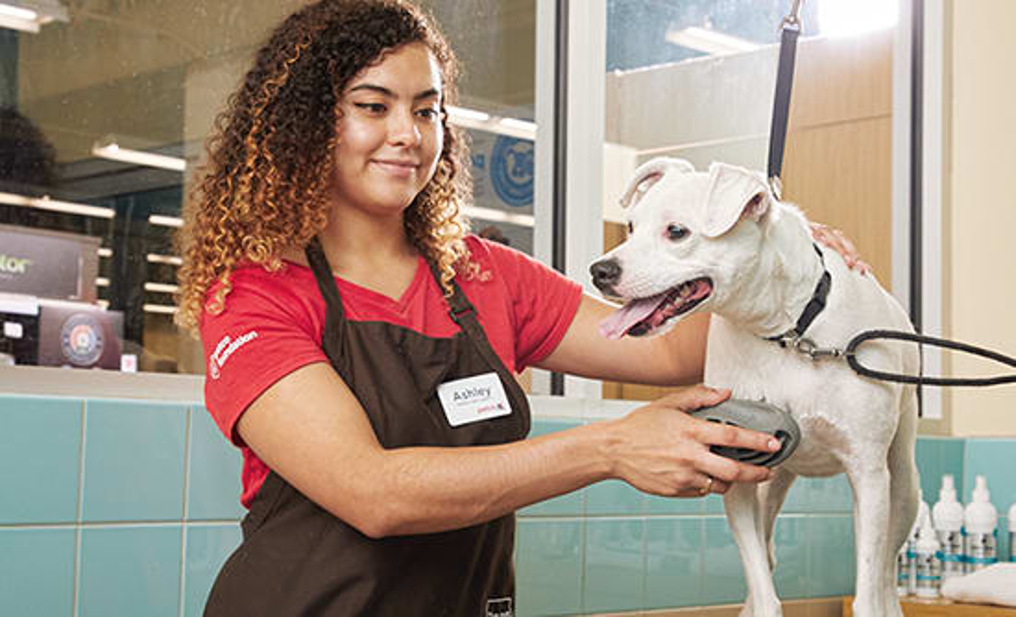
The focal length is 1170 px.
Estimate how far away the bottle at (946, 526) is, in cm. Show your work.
Edge pixels: (947, 474), (947, 578)
True size ≈ 24.1 cm
Size in the image = 578 - 474 = 104 px
Distance = focal length * true size / size in the image = 1170 * 24.1 / 104 = 271.1 cm
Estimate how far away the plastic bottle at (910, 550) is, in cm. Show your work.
Edge pixels: (922, 490), (903, 596)
True size ≈ 24.7 cm
Size in the image = sqrt((922 - 903)^2 + (596 - 490)^2) = 108 px
Distance = focal length * true size / size in the image = 1170 * 24.7 / 108 = 267.6 cm
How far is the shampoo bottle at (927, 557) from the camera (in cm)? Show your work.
Edge pixels: (926, 516), (926, 598)
True size ≈ 18.6 cm
Size in the image = 598 - 516 = 82 px
Distance = focal length * true size / size in the image = 1170 * 18.6 / 82 = 265.4 cm
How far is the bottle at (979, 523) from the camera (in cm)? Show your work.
Edge pixels: (980, 475), (980, 567)
True size ≈ 21.1 cm
Size in the image = 567 - 475 = 92 px
Distance = focal length * true size / size in the image = 1170 * 21.1 / 92 = 268.3 cm
